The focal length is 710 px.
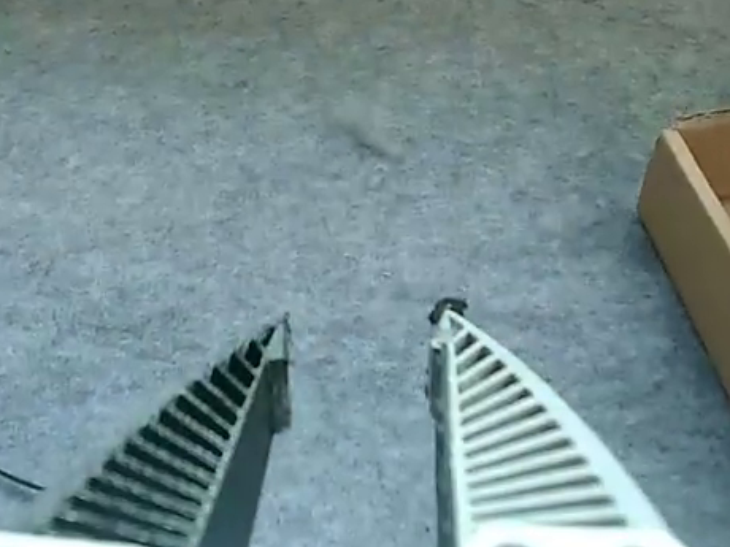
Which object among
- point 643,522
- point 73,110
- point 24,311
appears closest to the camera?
point 643,522

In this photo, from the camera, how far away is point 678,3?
13.92 inches

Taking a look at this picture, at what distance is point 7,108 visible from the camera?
12.71 inches

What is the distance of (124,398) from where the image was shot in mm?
235

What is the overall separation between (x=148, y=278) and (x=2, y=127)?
4.76 inches

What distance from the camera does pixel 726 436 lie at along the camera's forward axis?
226 mm

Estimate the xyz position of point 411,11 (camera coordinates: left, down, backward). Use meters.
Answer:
(-0.024, -0.132, -0.357)

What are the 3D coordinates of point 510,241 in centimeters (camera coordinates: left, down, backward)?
(-5.4, -1.2, -27.0)

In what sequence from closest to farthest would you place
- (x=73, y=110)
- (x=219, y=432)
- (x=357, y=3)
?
(x=219, y=432) → (x=73, y=110) → (x=357, y=3)

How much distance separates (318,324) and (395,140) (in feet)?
0.314

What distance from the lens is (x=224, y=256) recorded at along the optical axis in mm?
269

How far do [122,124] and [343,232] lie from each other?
0.396ft

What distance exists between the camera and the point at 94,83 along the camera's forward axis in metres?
0.332

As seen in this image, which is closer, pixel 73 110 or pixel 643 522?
pixel 643 522

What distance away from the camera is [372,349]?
24.4 centimetres

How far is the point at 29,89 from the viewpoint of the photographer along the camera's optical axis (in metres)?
0.331

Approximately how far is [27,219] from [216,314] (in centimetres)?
9.6

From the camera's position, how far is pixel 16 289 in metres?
0.262

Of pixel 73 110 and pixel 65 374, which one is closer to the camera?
pixel 65 374

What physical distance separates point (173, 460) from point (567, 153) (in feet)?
0.782

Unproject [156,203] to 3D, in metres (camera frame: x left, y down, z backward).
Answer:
(0.085, -0.028, -0.286)

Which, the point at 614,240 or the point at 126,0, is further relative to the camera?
the point at 126,0

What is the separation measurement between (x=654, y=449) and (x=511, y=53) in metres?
0.192
